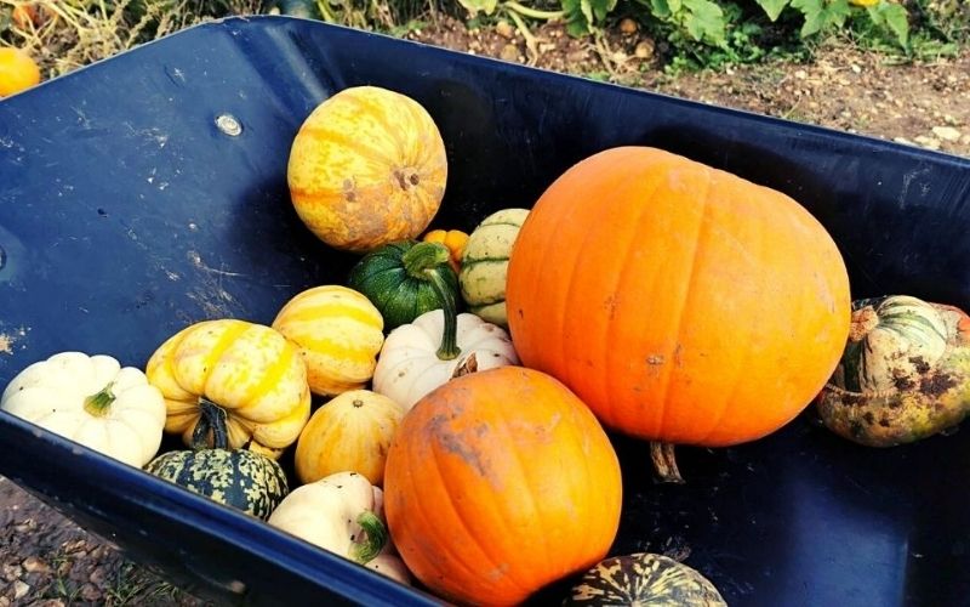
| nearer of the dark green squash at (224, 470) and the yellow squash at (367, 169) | the dark green squash |
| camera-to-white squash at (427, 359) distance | 98.3 centimeters |
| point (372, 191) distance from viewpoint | 105.2 centimeters |
